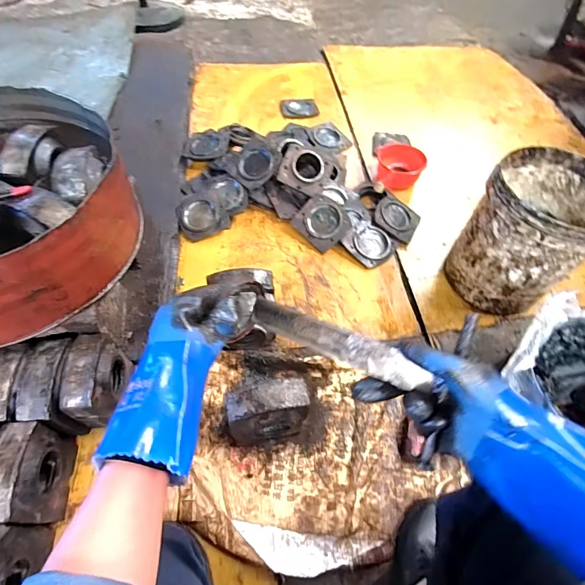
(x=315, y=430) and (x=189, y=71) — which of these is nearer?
(x=315, y=430)

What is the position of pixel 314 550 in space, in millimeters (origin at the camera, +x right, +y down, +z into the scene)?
(40, 476, 682)

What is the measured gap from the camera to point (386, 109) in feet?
5.09

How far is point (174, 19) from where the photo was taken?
2.00 m

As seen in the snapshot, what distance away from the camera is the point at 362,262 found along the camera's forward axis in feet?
3.44

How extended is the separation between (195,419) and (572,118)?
1661mm

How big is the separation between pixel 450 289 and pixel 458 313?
0.265ft

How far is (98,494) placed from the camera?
29.5 cm

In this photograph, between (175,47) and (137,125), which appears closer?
(137,125)

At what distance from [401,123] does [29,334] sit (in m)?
1.43

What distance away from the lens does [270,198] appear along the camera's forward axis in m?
1.14

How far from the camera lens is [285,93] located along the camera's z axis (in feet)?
5.10

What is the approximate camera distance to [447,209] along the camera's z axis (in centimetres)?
119.6

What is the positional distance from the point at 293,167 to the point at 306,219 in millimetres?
160

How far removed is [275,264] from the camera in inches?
41.22

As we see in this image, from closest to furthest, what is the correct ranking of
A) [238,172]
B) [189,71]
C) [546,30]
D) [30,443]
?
1. [30,443]
2. [238,172]
3. [189,71]
4. [546,30]

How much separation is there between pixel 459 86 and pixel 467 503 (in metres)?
1.70

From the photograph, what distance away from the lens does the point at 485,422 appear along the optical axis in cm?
30.2

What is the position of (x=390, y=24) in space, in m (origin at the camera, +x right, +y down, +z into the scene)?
(0.531, -1.457, 2.010)

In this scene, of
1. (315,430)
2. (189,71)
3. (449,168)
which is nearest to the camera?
(315,430)

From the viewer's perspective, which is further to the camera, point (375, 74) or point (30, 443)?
point (375, 74)

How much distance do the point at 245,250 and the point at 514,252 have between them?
2.211ft

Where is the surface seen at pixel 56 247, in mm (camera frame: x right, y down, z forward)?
(-387, -75, 606)
